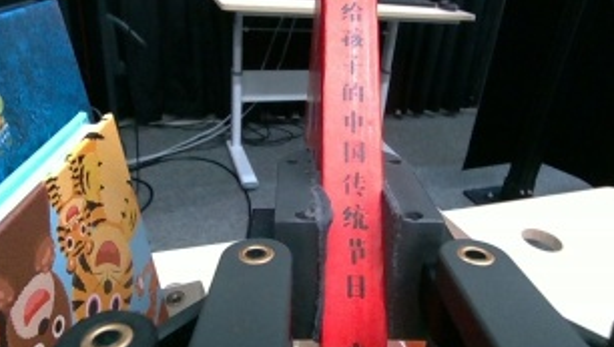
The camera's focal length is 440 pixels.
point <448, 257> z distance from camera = 7.3 centimeters
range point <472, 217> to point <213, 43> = 184.2 centimeters
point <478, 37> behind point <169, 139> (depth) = 39.4 centimeters
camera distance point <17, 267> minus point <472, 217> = -49.4 centimeters
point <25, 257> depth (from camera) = 10.3 centimeters
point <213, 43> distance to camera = 214.5 centimeters
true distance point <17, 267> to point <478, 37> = 284.0 centimeters
